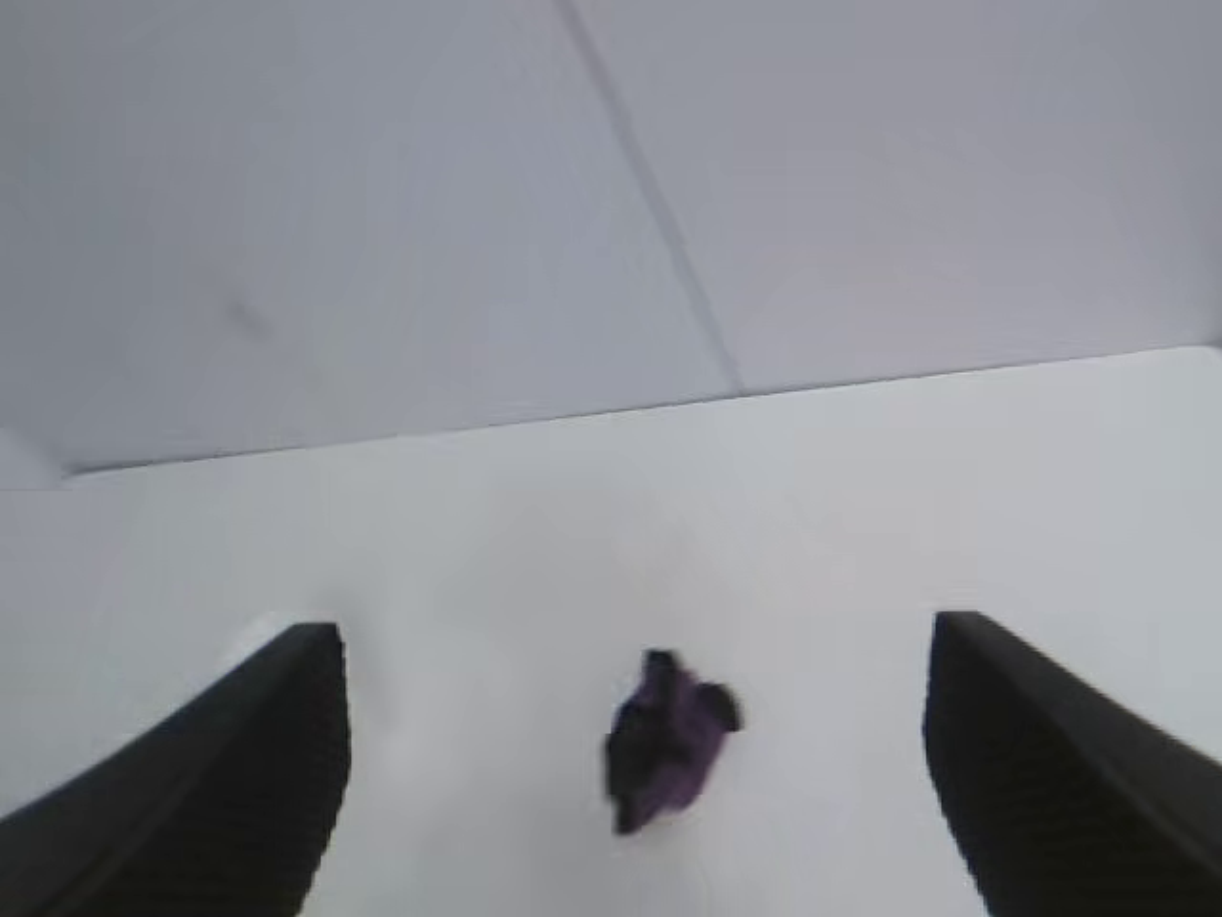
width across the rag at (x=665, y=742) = 7.0 cm
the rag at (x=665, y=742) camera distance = 60.3 cm
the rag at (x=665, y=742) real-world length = 10.6 cm
